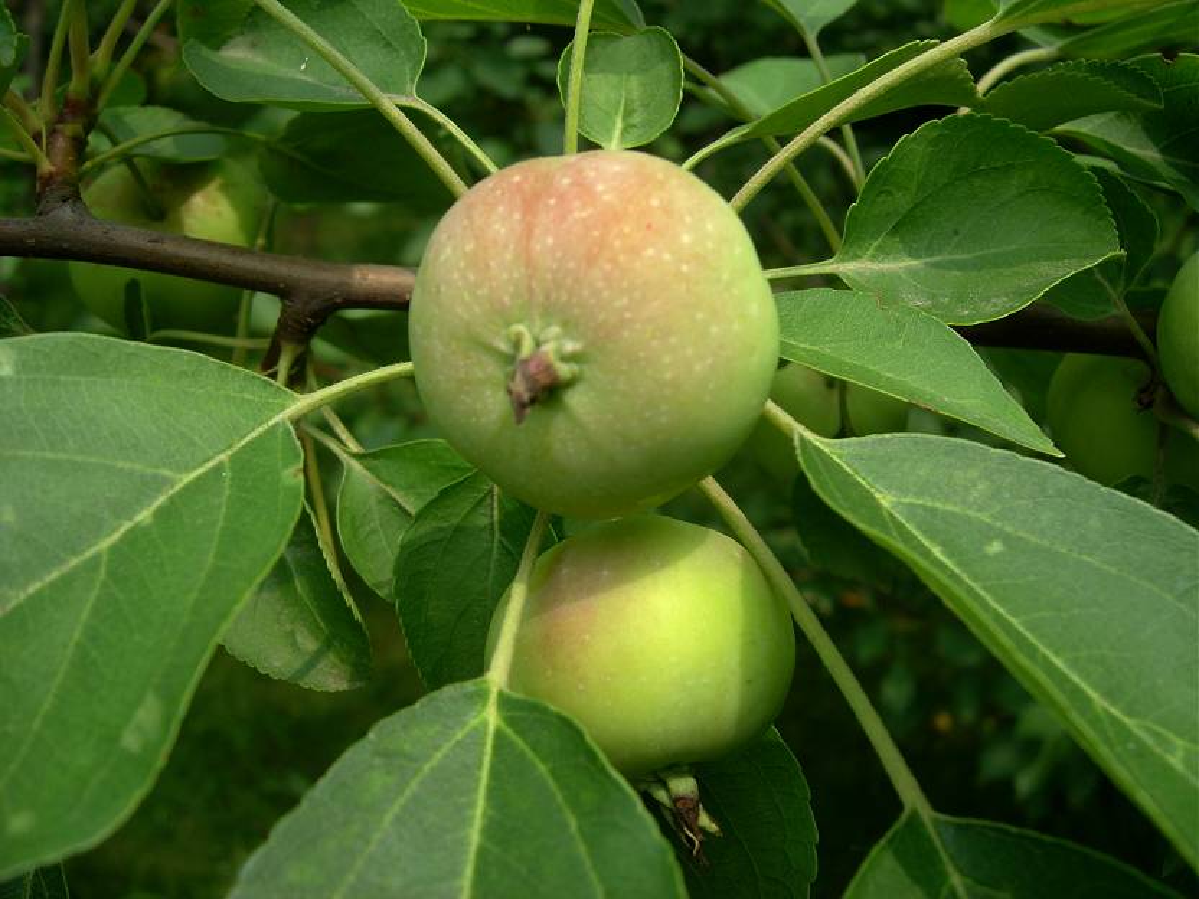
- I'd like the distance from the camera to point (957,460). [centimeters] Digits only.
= 28.3
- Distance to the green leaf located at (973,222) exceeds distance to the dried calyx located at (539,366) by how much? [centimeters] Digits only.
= 7.6
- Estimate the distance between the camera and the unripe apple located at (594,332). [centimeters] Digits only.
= 25.2
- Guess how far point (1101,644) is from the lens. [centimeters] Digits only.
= 25.6
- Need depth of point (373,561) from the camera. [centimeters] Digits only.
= 35.3
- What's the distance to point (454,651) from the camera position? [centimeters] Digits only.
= 32.0
